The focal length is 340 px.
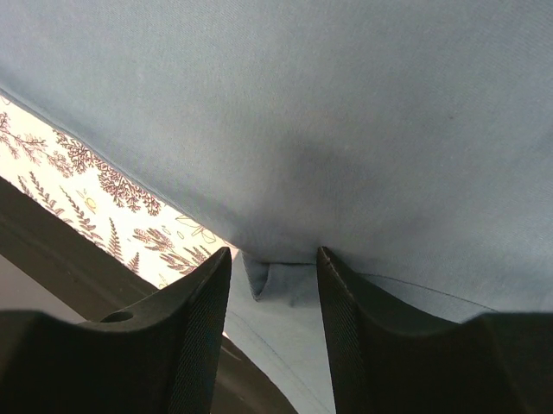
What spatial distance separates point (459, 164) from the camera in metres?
0.109

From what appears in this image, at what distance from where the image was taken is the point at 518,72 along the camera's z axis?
0.299ft

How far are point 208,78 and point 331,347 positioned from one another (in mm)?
108

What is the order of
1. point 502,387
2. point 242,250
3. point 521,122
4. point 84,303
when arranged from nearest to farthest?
point 502,387 < point 521,122 < point 242,250 < point 84,303

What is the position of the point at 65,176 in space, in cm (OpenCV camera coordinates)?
(-13.5, -2.2, 21.4)

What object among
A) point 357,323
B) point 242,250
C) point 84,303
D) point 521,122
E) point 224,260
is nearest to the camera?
point 357,323

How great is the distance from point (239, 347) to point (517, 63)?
20.2cm

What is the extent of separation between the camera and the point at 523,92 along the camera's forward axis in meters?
0.093

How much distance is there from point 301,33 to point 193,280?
0.085 metres

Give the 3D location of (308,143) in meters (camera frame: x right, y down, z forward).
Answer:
(0.012, -0.025, 0.127)

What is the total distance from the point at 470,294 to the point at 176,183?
0.138 m

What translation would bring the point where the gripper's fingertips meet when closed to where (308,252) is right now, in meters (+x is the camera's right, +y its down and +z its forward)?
(0.016, 0.000, 0.005)

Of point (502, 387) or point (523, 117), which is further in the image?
point (523, 117)

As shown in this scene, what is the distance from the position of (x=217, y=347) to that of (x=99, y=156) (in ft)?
0.422

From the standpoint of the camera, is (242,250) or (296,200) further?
(242,250)

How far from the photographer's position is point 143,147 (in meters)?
0.164

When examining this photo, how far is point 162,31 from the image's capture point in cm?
12.8

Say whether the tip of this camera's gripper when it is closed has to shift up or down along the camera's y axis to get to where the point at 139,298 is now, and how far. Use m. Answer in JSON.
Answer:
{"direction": "down", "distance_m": 0.047}

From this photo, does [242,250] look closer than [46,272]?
Yes

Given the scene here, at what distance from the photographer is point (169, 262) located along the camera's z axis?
0.209 meters

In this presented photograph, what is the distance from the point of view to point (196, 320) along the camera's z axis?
3.40 inches

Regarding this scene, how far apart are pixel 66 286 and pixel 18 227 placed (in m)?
0.065

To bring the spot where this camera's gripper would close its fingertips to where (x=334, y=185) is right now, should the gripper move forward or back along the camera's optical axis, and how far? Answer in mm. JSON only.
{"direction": "back", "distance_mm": 18}

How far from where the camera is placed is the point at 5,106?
205mm

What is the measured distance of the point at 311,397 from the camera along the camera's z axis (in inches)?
8.54

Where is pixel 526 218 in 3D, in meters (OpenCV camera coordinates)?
(0.080, 0.002, 0.108)

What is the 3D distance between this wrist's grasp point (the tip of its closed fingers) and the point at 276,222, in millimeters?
14
